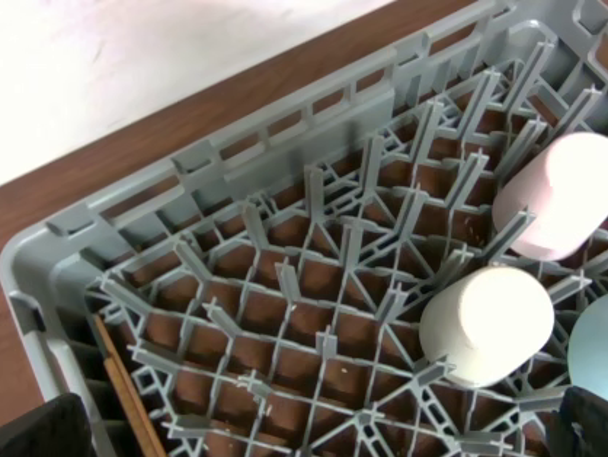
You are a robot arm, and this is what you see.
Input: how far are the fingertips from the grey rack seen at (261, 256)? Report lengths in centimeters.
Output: 31.0
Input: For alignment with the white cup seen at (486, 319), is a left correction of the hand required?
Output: No.
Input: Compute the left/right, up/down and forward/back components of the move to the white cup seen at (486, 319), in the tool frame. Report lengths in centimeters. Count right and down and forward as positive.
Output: [10.2, 7.7, 16.8]
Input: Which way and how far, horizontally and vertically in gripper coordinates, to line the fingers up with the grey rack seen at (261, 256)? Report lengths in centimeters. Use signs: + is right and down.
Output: [-4.6, 9.2]
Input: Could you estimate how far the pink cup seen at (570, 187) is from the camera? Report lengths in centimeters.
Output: 30.9
